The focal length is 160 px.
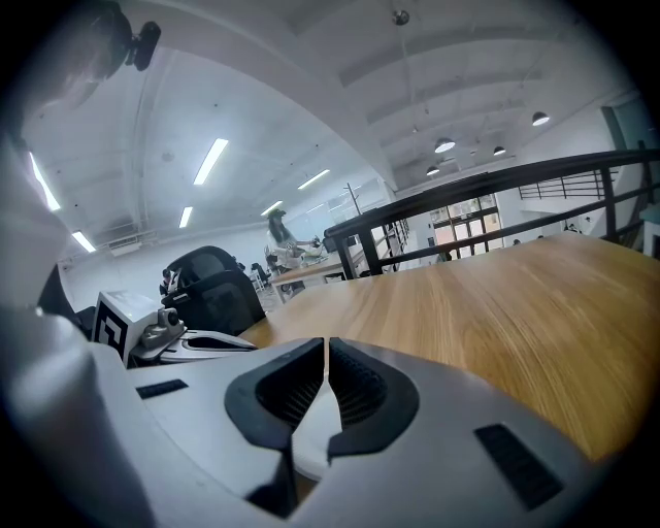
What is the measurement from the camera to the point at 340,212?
5903 millimetres

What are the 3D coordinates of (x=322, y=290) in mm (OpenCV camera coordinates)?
(-23, 127, 702)

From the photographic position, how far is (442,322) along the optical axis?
0.242 metres

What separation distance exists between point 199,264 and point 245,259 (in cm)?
662.2

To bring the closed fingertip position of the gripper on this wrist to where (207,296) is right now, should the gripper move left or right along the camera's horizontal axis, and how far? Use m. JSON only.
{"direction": "left", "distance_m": 0.437}

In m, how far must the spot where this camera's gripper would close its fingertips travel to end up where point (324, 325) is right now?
0.315

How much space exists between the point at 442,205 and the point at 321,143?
469.7 cm

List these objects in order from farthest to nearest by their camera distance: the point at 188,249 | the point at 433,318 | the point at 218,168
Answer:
the point at 188,249 → the point at 218,168 → the point at 433,318

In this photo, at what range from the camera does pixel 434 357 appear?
184 mm

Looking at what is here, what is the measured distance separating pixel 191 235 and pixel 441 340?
703.9 cm

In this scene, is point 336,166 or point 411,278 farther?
point 336,166

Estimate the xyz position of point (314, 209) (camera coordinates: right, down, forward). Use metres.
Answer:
(-0.555, -2.185, 6.252)

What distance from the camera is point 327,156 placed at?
4.625m

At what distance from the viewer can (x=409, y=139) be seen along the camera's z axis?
4113 mm

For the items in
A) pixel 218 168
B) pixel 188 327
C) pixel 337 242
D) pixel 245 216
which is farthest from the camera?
pixel 245 216

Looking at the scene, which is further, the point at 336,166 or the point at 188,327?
the point at 336,166

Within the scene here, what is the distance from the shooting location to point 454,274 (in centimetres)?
37.9

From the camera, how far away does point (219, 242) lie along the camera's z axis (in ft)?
18.247

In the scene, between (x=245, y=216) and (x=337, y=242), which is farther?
(x=245, y=216)

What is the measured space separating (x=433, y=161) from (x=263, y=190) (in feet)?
23.126

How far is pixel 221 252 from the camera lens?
22.52 inches

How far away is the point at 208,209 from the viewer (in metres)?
4.861

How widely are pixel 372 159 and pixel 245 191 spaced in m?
4.486

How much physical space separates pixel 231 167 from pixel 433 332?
5012mm

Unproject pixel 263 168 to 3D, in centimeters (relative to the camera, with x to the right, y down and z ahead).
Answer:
(-195.6, -287.8, 415.6)

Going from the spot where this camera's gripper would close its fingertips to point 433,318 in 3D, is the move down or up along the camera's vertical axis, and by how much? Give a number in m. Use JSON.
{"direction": "down", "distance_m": 0.057}

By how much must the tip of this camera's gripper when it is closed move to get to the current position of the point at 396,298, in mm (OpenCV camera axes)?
(194, 45, 289)
